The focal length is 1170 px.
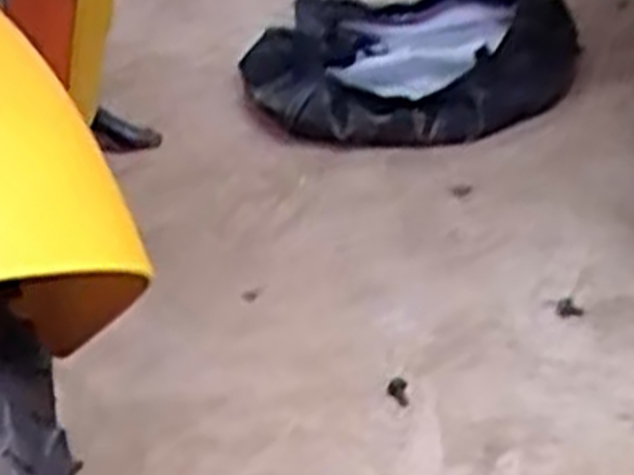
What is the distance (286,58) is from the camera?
46.87 inches

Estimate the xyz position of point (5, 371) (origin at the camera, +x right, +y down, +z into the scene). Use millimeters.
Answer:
(-87, 38, 333)

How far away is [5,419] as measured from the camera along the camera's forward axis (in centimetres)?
32.6

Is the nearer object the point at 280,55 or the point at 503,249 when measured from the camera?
the point at 503,249

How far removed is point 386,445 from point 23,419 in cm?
46.5

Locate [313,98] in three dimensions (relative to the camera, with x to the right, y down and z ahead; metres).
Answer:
(-0.003, -0.131, 1.108)

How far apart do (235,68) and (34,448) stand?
0.904m

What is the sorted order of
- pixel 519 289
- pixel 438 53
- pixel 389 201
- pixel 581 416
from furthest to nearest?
pixel 438 53, pixel 389 201, pixel 519 289, pixel 581 416

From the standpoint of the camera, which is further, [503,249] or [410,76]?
[410,76]

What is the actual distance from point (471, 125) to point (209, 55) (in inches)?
12.86

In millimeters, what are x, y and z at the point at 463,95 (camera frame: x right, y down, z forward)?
(139, -135, 1113)

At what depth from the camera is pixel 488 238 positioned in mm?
951

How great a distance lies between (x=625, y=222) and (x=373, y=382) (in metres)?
0.273

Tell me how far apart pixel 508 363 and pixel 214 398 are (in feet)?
0.693

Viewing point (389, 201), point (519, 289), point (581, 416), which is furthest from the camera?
point (389, 201)

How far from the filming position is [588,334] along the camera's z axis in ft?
2.734

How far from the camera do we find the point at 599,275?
3.022 feet

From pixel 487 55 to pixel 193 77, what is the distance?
1.037ft

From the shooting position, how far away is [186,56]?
1.287m

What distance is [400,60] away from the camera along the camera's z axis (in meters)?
1.210

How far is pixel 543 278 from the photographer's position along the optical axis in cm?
88.3

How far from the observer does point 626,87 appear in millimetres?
1130
